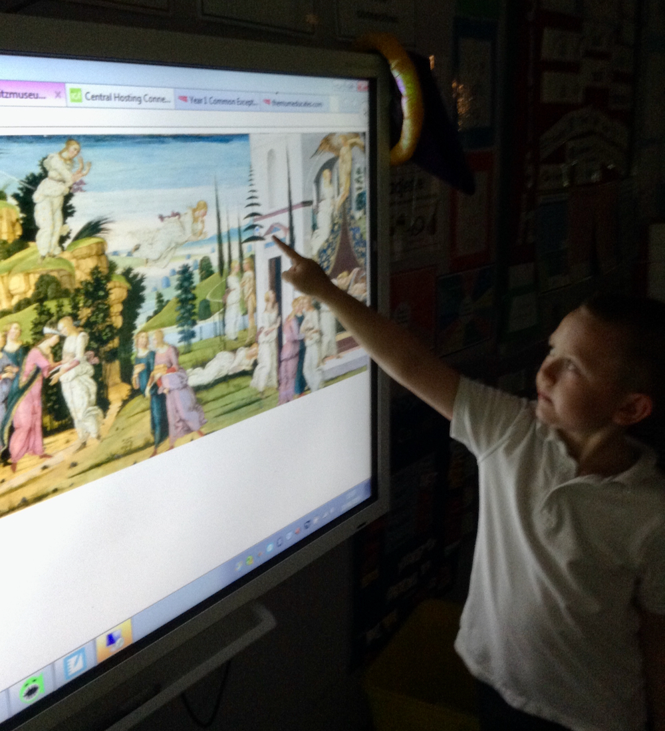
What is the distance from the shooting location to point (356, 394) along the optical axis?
103 centimetres

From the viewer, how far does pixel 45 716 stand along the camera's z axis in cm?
69

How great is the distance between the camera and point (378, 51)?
970 millimetres

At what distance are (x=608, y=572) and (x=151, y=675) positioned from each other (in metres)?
0.60

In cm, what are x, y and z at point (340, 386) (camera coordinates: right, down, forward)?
(1, 3, 100)

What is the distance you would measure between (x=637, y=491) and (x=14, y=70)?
84 cm

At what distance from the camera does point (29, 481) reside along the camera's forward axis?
634 mm

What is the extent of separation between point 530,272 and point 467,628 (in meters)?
0.87

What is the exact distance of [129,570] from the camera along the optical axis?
2.44 ft

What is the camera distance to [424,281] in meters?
1.31

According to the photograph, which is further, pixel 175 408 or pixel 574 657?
pixel 574 657

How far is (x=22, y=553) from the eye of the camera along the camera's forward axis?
2.10ft

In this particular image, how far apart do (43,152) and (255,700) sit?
94 centimetres

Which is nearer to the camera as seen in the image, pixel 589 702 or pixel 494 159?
pixel 589 702

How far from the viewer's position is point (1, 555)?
0.62 m

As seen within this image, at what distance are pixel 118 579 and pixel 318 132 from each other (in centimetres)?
59

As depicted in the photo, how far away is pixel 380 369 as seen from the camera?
3.44ft

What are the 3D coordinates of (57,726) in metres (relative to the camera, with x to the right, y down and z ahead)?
(-0.34, 0.45, 0.85)

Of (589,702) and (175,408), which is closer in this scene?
(175,408)

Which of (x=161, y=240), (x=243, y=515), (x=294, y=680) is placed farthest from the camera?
(x=294, y=680)

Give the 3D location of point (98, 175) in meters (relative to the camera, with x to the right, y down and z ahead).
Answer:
(-0.22, -0.18, 0.65)

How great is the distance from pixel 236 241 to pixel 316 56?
26cm

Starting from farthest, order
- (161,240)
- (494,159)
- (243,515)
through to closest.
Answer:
(494,159) > (243,515) > (161,240)
